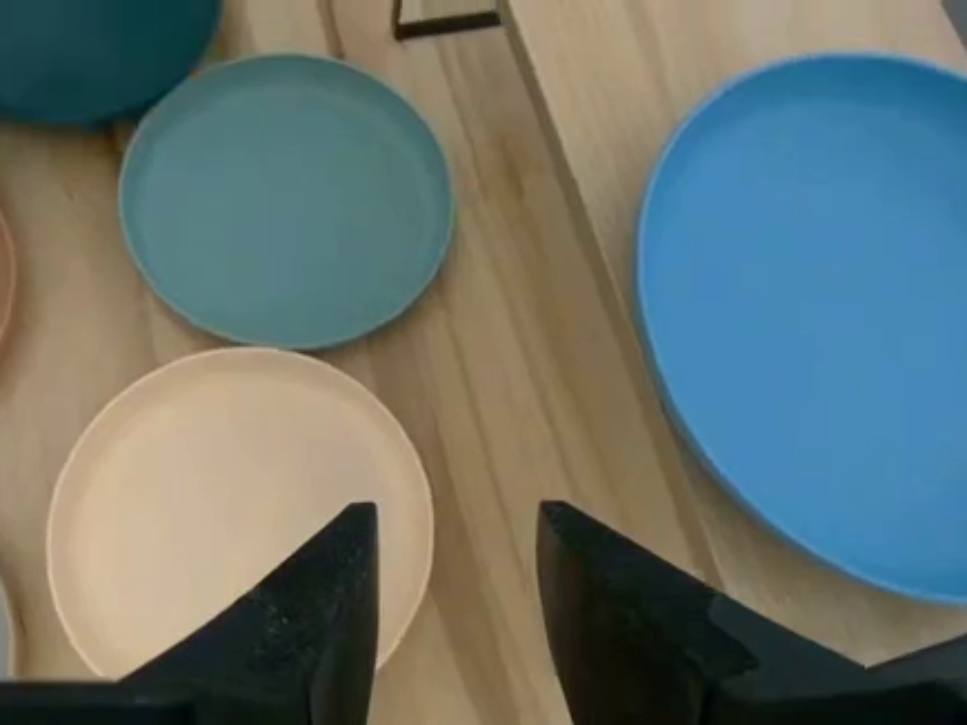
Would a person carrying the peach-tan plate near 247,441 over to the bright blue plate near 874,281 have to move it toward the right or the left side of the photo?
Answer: right
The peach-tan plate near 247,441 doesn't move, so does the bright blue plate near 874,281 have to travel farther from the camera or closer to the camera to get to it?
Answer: farther
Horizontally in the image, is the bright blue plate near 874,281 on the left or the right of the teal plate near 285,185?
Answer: right
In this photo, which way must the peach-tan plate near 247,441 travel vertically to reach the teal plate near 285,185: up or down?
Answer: up
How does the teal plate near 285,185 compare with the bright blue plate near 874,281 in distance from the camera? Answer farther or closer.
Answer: farther
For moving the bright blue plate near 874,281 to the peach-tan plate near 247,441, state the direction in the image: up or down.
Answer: down
